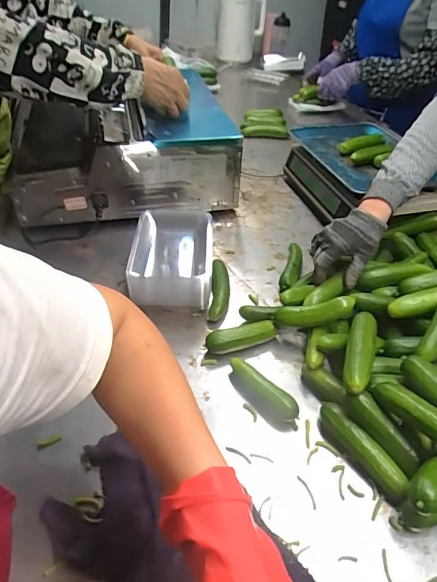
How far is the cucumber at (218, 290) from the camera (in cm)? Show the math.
Opposite edges: (220, 259), (214, 323)
Physical size: about 10.9 cm
Apparent size = sqrt((220 - 214)^2 + (323 - 259)^2) = 64 px
Focal length: about 420 px
Distance from the camera = focal length * physical size / apparent size = 420 * 10.9 / 64 = 71.5 cm
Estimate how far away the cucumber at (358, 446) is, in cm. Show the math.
Opposite edges: (321, 406), (406, 494)
Physical size: about 14.7 cm
Apparent size = sqrt((406 - 321)^2 + (494 - 406)^2) = 122 px
Distance from the camera = focal length * physical size / apparent size = 420 * 14.7 / 122 = 50.6 cm
